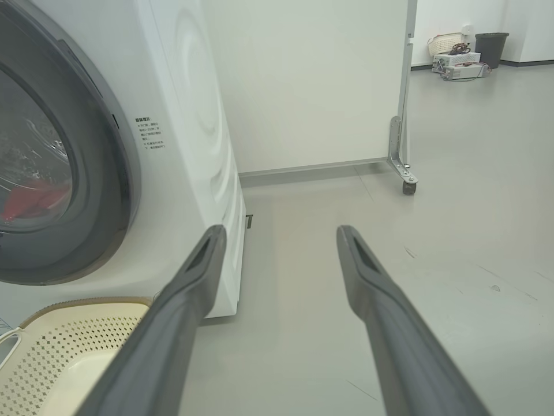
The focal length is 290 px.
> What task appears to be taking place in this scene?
The gripper appears to be doing laundry.
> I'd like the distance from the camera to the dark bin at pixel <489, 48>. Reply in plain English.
Roughly 2126 millimetres.
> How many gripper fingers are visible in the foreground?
Two gripper fingers
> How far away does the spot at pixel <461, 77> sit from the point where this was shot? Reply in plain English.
Approximately 2049 millimetres.
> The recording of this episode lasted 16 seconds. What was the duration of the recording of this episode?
16 seconds
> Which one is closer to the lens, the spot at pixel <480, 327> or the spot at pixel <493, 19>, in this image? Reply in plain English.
Closer: the spot at pixel <480, 327>
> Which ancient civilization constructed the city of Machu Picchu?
Machu Picchu was constructed by the Inca civilization in the fifteenth century.
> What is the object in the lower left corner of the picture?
A cream perforated plastic basket
